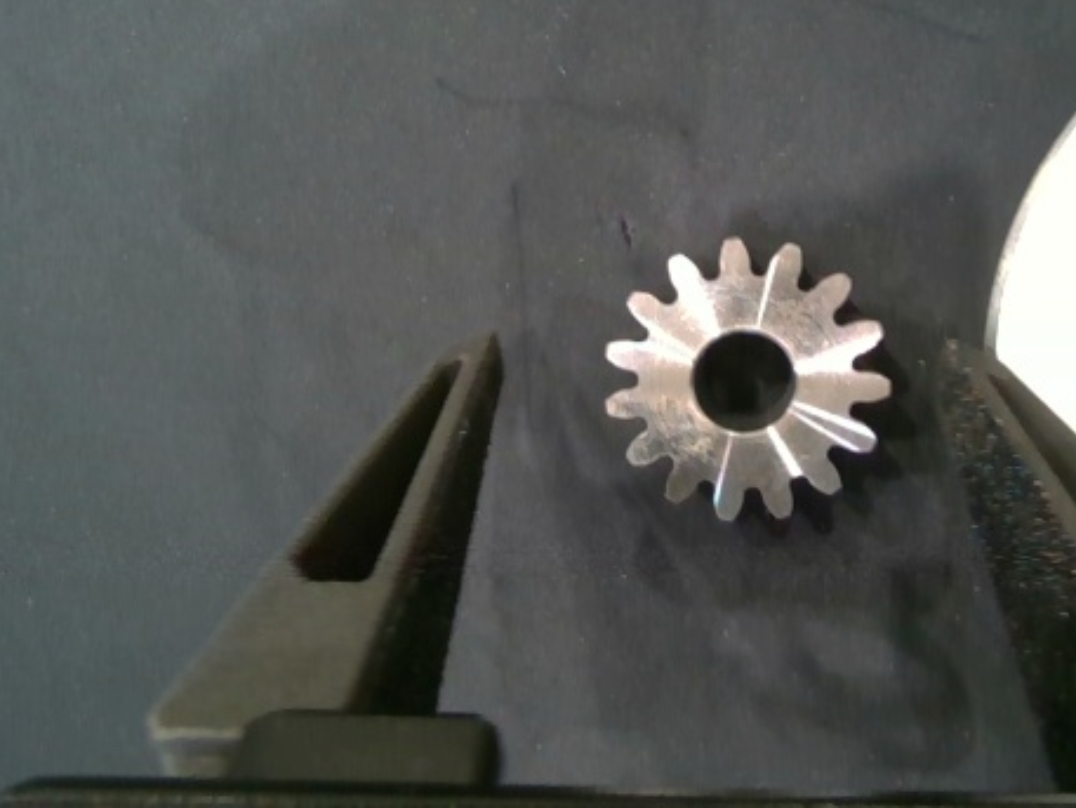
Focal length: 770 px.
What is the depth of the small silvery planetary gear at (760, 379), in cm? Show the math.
Physical span ≈ 3.9 cm
Edges: (638, 375), (889, 385)
Span in pixels = sqrt((889 - 638)^2 + (385 - 375)^2) = 251 px
Distance = focal length * physical span / span in pixels = 770 * 3.9 / 251 = 12.0 cm
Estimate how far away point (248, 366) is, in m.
0.148
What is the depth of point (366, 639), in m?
0.070
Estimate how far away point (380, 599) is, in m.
0.074
